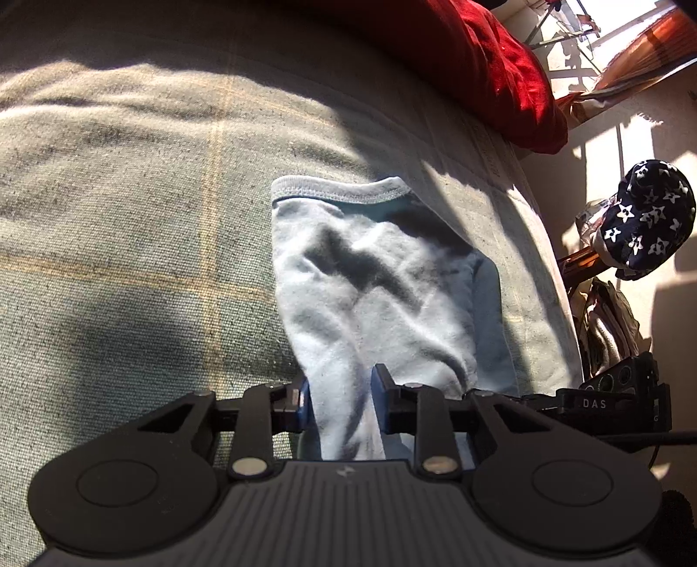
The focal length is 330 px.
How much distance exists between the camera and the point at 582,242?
3.872ft

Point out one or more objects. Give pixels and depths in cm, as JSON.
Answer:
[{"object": "light-blue garment", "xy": [375, 279], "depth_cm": 18.1}]

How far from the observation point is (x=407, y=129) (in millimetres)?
303

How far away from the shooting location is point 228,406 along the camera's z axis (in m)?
0.09

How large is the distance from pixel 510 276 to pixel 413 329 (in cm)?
21.3

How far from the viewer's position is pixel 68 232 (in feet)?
0.35

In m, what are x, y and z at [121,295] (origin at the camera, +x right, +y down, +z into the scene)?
(-0.095, 0.000, 0.115)

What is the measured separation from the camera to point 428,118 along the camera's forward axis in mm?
350

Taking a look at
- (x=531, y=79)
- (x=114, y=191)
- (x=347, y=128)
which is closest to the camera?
(x=114, y=191)

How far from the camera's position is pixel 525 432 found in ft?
0.24

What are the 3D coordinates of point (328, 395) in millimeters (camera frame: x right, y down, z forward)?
(-7, 41, 130)

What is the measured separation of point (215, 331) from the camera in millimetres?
133

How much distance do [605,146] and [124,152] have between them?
174.6 cm

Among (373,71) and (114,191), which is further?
(373,71)

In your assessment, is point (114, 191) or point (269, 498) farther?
point (114, 191)

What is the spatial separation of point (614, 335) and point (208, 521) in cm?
110.6

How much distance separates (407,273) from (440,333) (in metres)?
0.04

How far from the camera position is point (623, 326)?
75.5 cm
